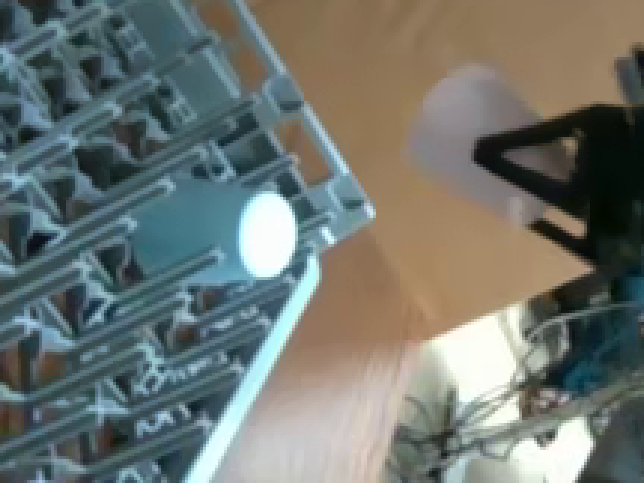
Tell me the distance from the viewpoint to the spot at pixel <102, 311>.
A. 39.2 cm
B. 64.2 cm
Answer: B. 64.2 cm
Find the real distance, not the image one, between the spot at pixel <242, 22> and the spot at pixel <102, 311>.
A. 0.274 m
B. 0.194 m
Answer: A. 0.274 m
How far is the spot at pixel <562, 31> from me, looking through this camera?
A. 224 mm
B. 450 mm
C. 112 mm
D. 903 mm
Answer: D. 903 mm
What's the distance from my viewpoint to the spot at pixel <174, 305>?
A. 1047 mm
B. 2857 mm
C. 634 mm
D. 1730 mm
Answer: C. 634 mm
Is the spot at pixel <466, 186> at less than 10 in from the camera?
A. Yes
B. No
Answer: B. No
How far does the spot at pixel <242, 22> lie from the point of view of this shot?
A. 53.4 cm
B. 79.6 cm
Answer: B. 79.6 cm
